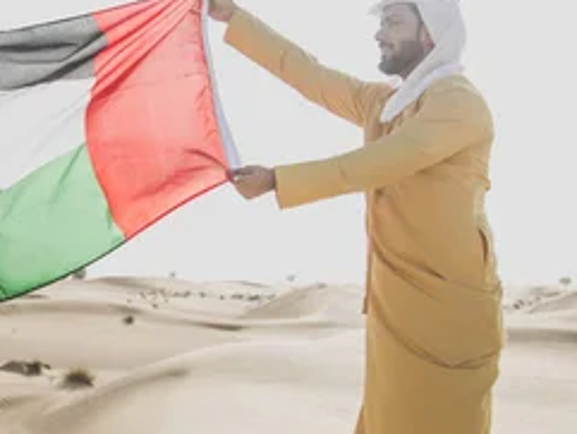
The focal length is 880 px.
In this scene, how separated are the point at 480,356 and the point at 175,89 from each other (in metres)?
2.16

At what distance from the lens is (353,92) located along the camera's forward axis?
4200 mm

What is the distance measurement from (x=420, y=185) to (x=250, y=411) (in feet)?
31.9

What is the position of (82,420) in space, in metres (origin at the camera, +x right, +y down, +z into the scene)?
(-3.27, 3.24, 13.65)

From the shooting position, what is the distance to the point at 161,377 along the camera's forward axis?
15495 millimetres

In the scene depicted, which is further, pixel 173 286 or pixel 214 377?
pixel 173 286

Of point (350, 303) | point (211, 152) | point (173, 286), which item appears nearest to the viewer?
point (211, 152)

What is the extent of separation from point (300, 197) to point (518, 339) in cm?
2023

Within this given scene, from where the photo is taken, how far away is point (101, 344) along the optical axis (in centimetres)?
2687

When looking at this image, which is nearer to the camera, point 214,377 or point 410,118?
point 410,118

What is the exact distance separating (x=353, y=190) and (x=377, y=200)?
31 cm

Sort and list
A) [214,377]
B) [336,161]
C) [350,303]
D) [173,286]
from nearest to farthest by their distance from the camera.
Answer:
[336,161] < [214,377] < [350,303] < [173,286]

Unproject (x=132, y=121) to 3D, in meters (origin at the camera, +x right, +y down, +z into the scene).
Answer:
(-0.82, -0.50, 4.60)

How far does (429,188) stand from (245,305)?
51112mm

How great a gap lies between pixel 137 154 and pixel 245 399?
9.76 m

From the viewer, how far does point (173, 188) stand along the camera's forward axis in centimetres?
437

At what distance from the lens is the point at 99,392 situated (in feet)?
49.4

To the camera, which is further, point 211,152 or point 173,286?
point 173,286

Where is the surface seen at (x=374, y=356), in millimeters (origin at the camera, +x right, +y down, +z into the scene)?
(332, 547, 3522)

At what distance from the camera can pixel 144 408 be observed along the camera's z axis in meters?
13.5

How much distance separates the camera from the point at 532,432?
510 inches

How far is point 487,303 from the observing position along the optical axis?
346 cm

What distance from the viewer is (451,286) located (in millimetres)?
3431
